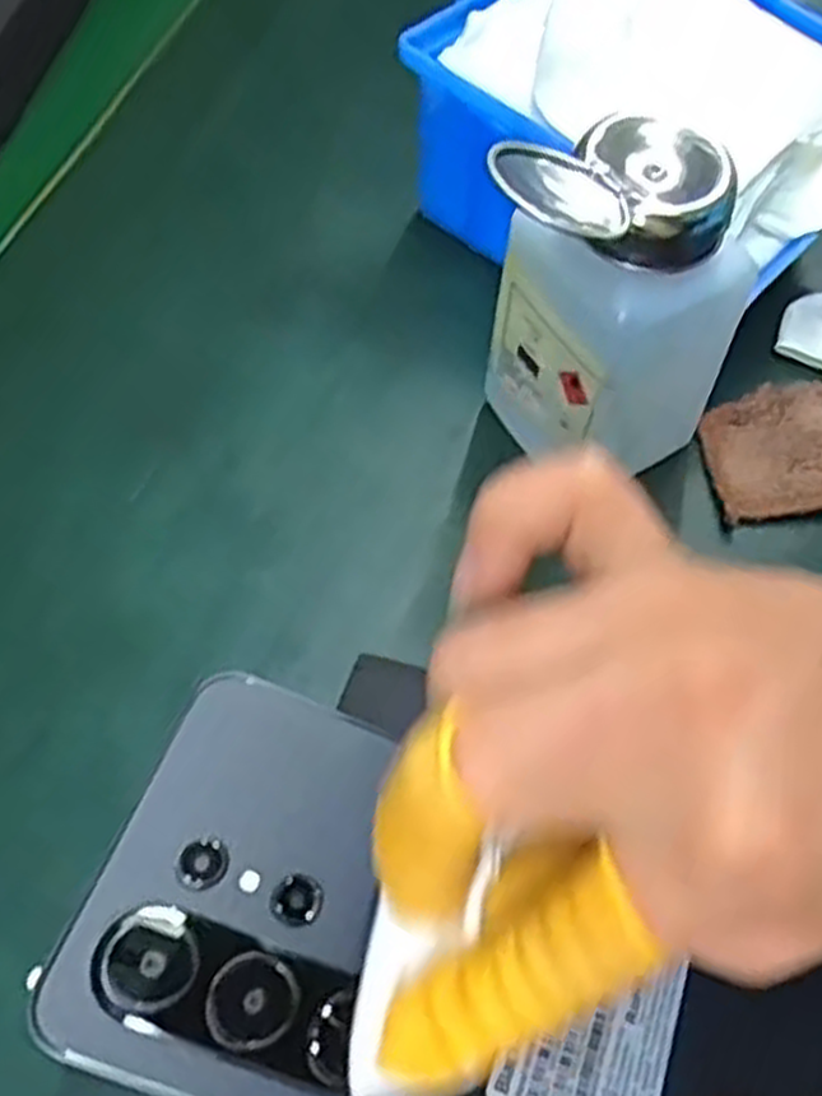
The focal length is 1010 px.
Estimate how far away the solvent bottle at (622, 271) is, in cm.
27.9
